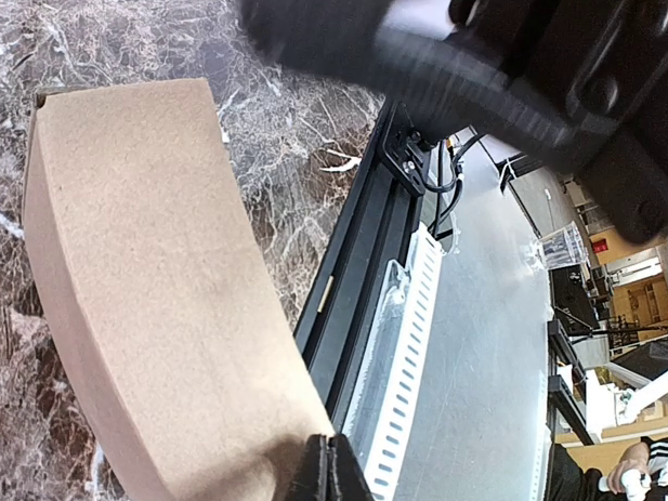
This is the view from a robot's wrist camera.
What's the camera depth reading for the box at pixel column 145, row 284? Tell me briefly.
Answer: It's roughly 7.7 cm from the lens.
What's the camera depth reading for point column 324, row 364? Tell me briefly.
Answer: It's roughly 22.5 cm from the lens.
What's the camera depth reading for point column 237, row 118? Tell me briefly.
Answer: It's roughly 23.6 cm from the lens.
